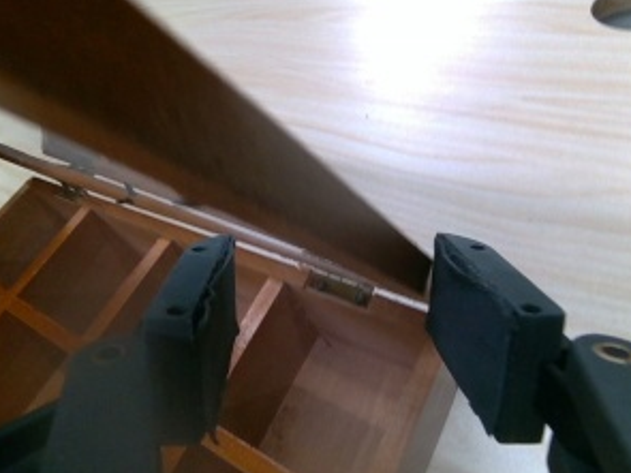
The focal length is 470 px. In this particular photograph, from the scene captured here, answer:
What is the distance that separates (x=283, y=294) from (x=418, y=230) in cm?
9.0

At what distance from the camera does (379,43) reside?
0.34 m

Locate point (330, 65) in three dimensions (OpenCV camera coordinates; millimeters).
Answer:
(11, -125, 341)

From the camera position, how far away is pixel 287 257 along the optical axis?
0.18 meters

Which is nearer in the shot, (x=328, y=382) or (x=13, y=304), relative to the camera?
(x=328, y=382)

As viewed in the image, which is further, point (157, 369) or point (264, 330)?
point (264, 330)

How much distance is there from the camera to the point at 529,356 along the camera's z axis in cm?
7.3

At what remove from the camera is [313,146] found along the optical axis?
0.29 m

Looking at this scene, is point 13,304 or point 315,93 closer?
point 13,304

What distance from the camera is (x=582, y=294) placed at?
0.20m

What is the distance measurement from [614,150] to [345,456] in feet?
0.63

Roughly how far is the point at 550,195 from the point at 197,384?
0.21m

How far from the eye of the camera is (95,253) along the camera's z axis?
0.835ft

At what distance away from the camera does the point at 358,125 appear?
29.4cm

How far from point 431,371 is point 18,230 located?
0.26m

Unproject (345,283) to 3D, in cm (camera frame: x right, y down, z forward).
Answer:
(1.0, 1.7, 16.5)

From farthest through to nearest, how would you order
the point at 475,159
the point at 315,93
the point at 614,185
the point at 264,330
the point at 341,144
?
1. the point at 315,93
2. the point at 341,144
3. the point at 475,159
4. the point at 614,185
5. the point at 264,330

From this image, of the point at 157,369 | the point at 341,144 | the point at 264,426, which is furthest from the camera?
the point at 341,144

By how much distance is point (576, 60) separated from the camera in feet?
0.90

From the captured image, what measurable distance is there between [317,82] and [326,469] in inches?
9.91

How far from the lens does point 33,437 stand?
60 mm

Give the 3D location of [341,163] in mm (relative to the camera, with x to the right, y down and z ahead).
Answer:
(15, -43, 278)

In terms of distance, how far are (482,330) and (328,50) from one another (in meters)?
0.31
